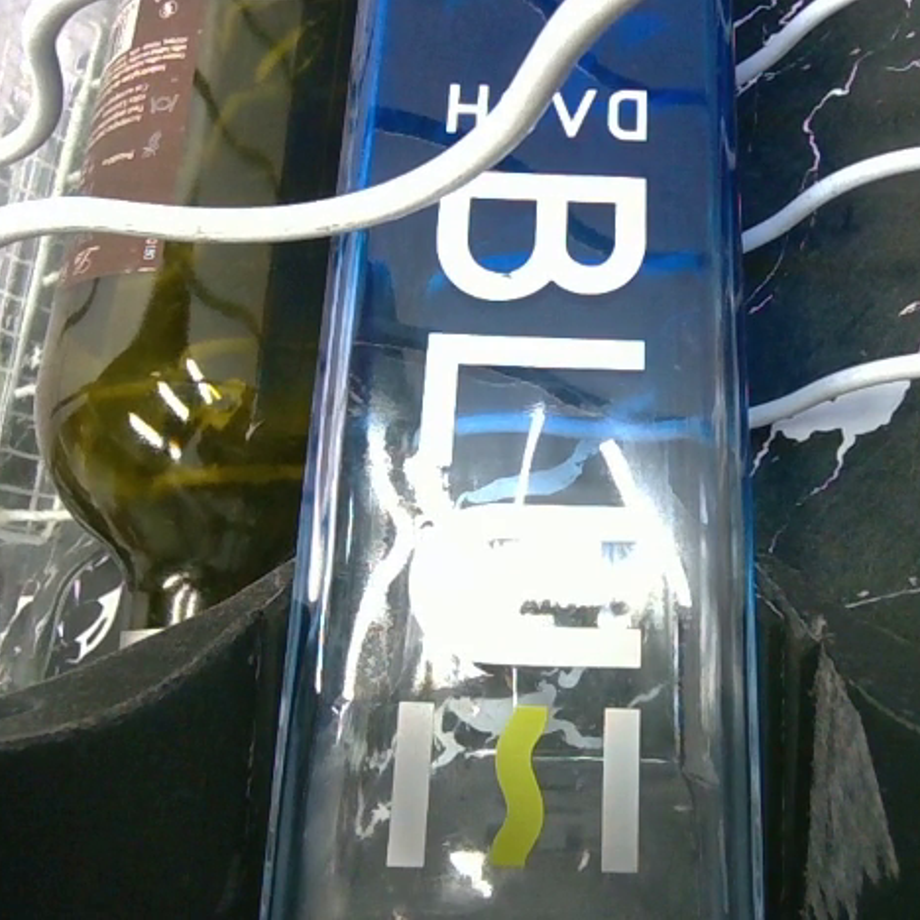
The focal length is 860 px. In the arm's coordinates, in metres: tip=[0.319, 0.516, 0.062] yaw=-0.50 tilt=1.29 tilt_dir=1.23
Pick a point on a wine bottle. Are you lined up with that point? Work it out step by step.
Wine bottle: at (187, 321)
Spot straight below the gripper: (540, 557)
Gap right in the image ≈ -0.059 m
Gap up in the image ≈ 0.047 m
Image right, in the arm's axes = (cos(yaw), sin(yaw)) = (cos(-0.50), sin(-0.50)) = (0.878, -0.479)
Image up, in the arm's axes = (-sin(yaw), cos(yaw)) = (0.479, 0.878)
Move = gap right · image right + gap up · image up = -0.059 · (0.878, -0.479) + 0.047 · (0.479, 0.878) = (-0.029, 0.070) m
Goal = tip + move = (0.319, 0.516) + (-0.029, 0.070) = (0.290, 0.586) m
Length of the move = √((-0.029)² + 0.070²) = 0.076 m
Lined up (within 0.02 m)? 0.076 ≥ 0.02, so no
